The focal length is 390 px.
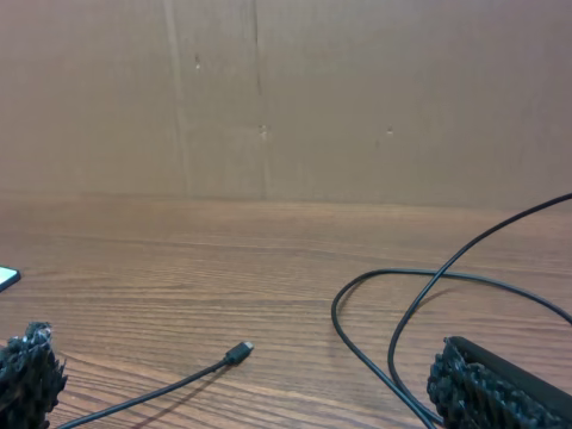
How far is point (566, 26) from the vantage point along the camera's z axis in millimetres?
486

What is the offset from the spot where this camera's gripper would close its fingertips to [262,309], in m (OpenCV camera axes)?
(-0.016, 0.063, 0.304)

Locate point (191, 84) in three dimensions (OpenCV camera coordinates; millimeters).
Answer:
(-151, -208, 604)

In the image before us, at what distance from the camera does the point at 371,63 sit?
544 millimetres

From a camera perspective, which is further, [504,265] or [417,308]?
[504,265]

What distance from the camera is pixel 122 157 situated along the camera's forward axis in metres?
0.682

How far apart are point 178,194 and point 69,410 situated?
17.39 inches

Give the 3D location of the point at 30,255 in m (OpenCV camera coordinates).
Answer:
(-0.360, 0.058, 0.514)

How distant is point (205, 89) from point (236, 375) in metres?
0.445

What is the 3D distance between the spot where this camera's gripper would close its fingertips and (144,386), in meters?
0.267

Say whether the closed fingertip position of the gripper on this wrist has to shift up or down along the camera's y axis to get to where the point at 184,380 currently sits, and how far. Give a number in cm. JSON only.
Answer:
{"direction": "down", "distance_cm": 10.2}

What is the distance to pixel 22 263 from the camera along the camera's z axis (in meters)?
0.495

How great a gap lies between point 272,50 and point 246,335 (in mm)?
405

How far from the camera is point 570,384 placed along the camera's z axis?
31.0cm

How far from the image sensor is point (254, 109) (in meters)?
0.602

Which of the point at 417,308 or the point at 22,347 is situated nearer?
the point at 22,347

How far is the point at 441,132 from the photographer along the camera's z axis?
0.562m

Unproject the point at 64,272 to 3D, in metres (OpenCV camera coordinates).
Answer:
(-0.284, 0.074, 0.473)

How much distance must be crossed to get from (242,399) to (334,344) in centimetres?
9.7

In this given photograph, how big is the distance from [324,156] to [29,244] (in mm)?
467

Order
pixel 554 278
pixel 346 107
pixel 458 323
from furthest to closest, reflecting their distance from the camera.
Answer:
pixel 346 107 → pixel 554 278 → pixel 458 323

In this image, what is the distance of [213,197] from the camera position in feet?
2.217

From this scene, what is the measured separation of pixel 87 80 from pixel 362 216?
20.17 inches

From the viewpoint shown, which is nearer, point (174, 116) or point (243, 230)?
point (243, 230)

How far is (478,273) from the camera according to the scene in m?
0.442

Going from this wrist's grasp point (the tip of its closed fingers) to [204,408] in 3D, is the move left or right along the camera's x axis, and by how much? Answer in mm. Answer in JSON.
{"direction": "left", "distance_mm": 55}

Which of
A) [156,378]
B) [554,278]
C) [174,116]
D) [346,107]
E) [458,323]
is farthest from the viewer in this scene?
[174,116]
